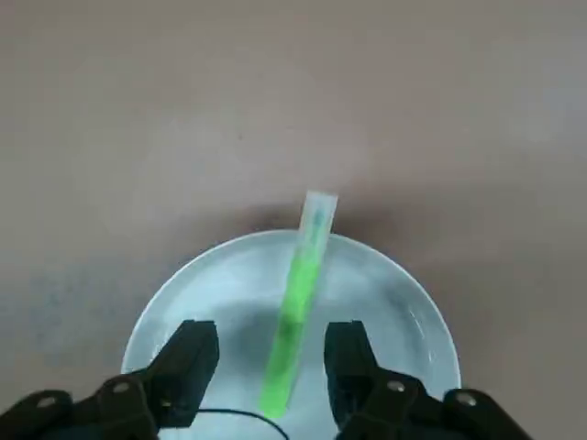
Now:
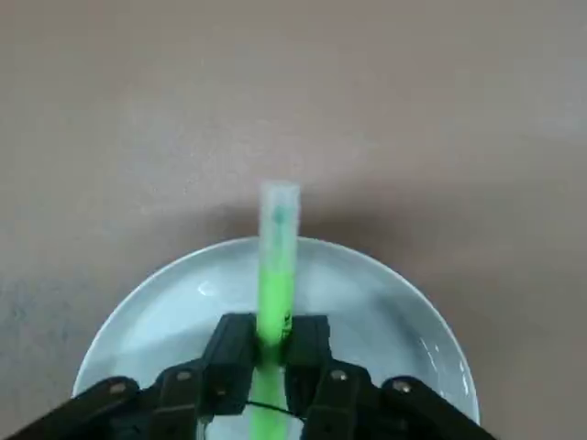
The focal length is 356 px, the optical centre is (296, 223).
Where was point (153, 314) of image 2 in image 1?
[188, 297]
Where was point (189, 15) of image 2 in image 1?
[222, 38]
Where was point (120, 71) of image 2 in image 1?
[161, 86]
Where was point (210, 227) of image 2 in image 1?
[237, 223]
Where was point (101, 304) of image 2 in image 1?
[142, 288]
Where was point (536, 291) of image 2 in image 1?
[519, 284]
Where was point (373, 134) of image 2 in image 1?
[380, 144]
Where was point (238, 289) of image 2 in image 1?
[260, 277]
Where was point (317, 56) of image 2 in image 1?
[333, 75]
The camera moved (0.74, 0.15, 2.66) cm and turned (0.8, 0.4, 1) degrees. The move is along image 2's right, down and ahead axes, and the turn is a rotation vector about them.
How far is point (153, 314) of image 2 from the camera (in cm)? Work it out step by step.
In image 1: (188, 297)
Lens distortion: small
With the camera's turn undone = (188, 297) rotated by (-0.8, -0.4, -1) degrees = (186, 304)
Shift in x = 186 - 153 = 33 px
Pixels from centre = 186 - 296 = -110 px
Depth = (focal length * move right - pixels from centre * move ahead) / shift = (356 * 0.74 - (-110) * 2.66) / 33 = (263.44 - (-292.6)) / 33 = 556.04 / 33 = 16.8 cm
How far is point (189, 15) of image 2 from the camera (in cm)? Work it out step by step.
In image 1: (222, 38)
Lens distortion: small
With the camera's turn undone = (222, 38) rotated by (-0.8, -0.4, -1) degrees = (217, 45)
Shift in y = 45 - 15 = 30 px
Pixels from centre = 45 - 223 = -178 px
Depth = (focal length * move down - pixels from centre * move ahead) / shift = (356 * 0.15 - (-178) * 2.66) / 30 = (53.4 - (-473.48)) / 30 = 526.88 / 30 = 17.6 cm
